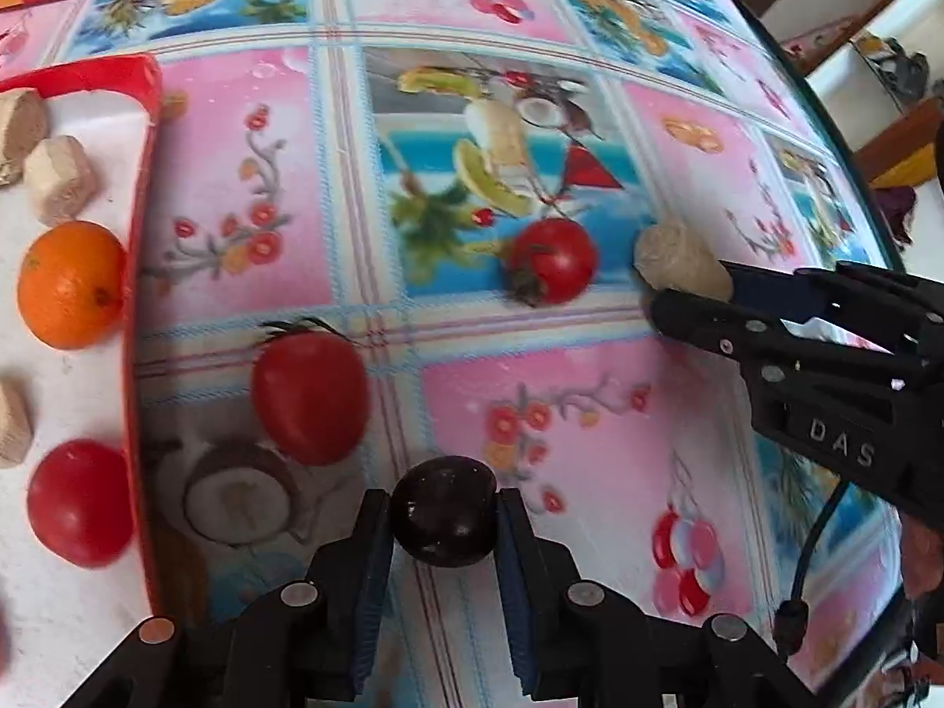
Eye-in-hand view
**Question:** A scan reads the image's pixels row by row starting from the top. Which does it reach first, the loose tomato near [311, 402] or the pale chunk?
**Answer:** The pale chunk

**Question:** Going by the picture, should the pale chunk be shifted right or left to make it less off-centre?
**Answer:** Left

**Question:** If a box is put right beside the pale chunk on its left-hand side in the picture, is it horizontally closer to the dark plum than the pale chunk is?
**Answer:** Yes

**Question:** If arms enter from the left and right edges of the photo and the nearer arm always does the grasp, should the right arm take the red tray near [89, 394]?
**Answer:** No

